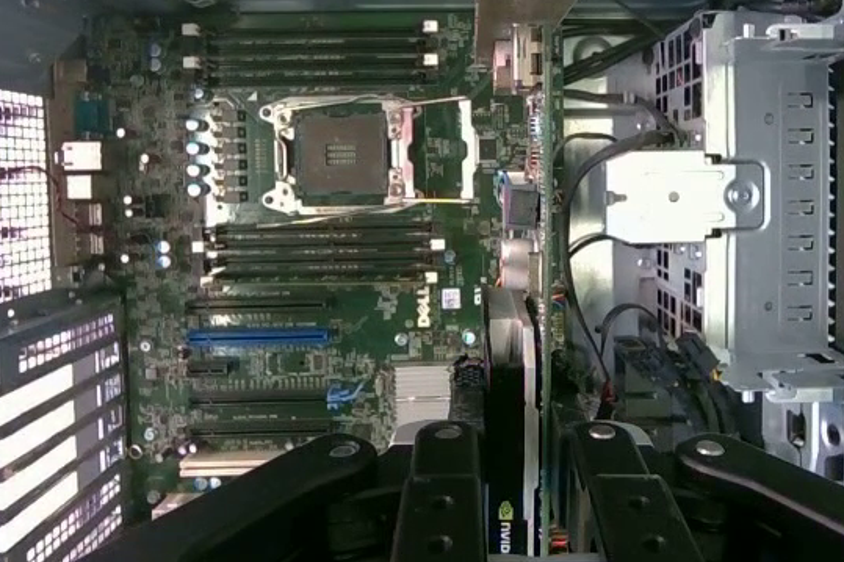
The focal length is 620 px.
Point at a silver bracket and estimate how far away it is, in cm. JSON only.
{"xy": [666, 194], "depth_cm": 32.2}
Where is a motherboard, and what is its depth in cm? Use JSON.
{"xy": [310, 207], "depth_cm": 39.4}
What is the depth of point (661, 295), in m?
0.403
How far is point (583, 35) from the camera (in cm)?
41.3
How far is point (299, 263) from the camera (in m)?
0.395
